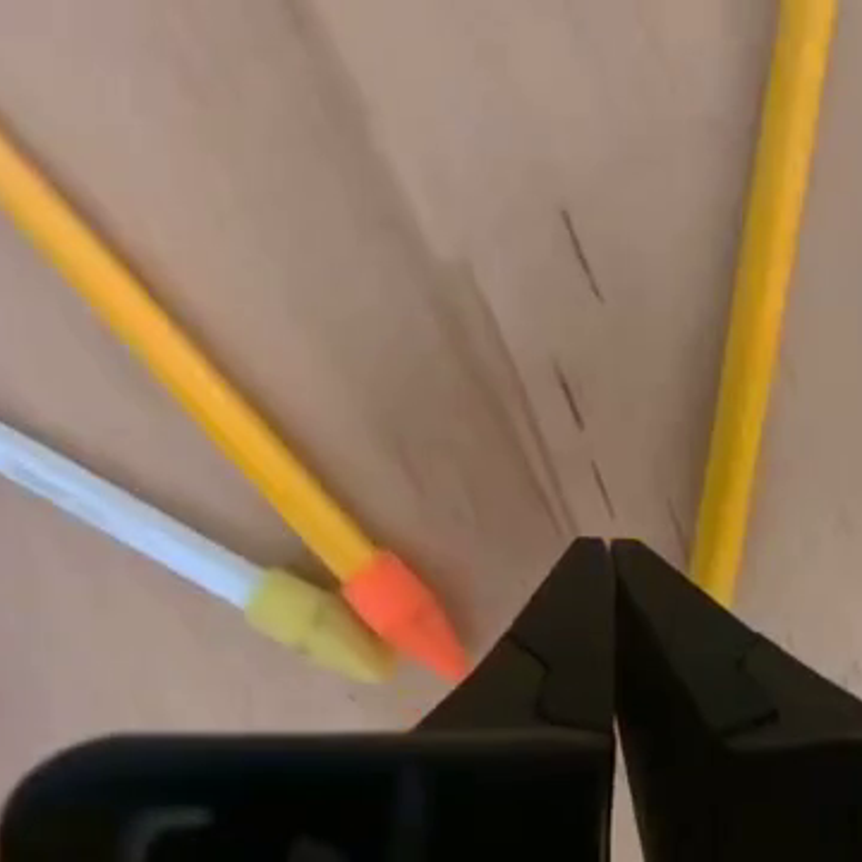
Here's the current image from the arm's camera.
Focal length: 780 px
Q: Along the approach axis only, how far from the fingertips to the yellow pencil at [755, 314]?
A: 1.7 centimetres
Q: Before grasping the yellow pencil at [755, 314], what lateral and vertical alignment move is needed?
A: right: 2.0 centimetres and up: 3.2 centimetres
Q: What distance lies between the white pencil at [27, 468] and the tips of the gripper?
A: 9.7 centimetres
